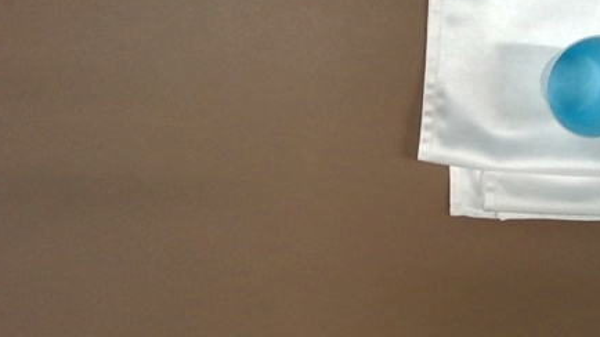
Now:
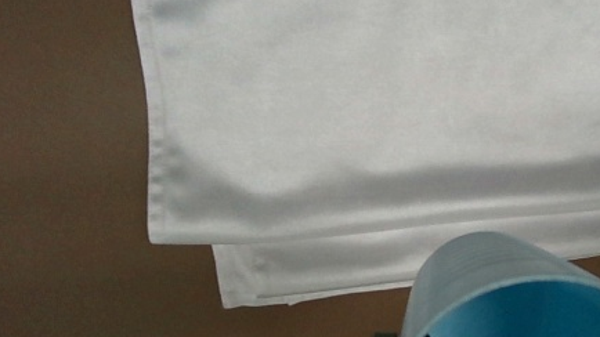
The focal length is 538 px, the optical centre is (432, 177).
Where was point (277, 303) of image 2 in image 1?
[490, 217]
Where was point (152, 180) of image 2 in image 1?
[425, 113]
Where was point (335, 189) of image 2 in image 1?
[552, 141]
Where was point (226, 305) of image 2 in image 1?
[451, 213]
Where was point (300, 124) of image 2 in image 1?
[536, 89]
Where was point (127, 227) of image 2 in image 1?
[392, 144]
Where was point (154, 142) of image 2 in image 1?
[427, 85]
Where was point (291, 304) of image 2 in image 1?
[502, 219]
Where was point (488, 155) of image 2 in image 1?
out of view
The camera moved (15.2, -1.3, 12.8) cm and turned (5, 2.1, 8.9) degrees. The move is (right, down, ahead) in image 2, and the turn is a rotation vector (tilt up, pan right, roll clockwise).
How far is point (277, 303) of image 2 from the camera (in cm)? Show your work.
Match in image 1: (490, 217)
Lens distortion: small
Corrected for the turn = (490, 217) rotated by (-5, -2.1, -8.9) degrees = (480, 256)
Disparity in x = 480 − 277 = 203 px
Pixels from centre = 480 − 432 = 48 px
Depth = (focal length × move right − pixels from centre × move ahead) / disparity = (538 × 15.2 − 48 × 12.8) / 203 = (8177.6 − 614.4) / 203 = 7563.2 / 203 = 37.3 cm
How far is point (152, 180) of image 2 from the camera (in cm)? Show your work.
Match in image 1: (425, 113)
Lens distortion: small
Corrected for the turn = (425, 113) rotated by (-5, -2.1, -8.9) degrees = (399, 163)
Disparity in x = 399 − 152 = 247 px
Pixels from centre = 399 − 432 = -33 px
Depth = (focal length × move right − pixels from centre × move ahead) / disparity = (538 × 15.2 − (-33) × 12.8) / 247 = (8177.6 − (-422.4)) / 247 = 8600 / 247 = 34.8 cm
